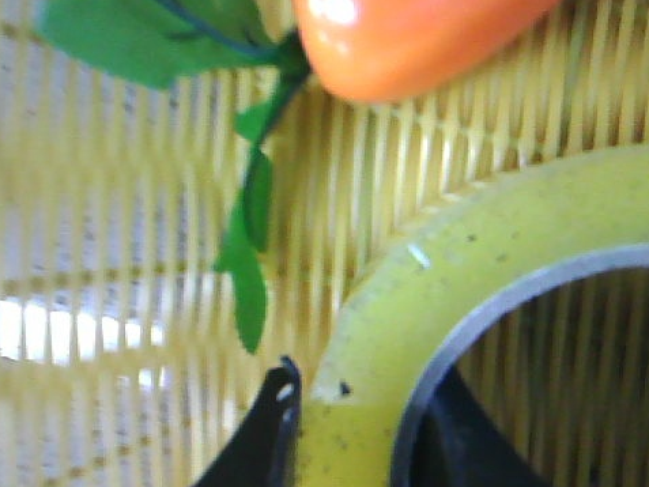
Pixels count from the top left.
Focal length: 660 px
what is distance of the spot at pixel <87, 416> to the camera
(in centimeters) 15.0 centimeters
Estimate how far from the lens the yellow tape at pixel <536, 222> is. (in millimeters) 88 millimeters
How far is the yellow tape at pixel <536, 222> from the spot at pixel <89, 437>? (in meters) 0.112 meters
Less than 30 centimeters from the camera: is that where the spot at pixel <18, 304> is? yes
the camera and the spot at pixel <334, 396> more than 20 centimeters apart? no
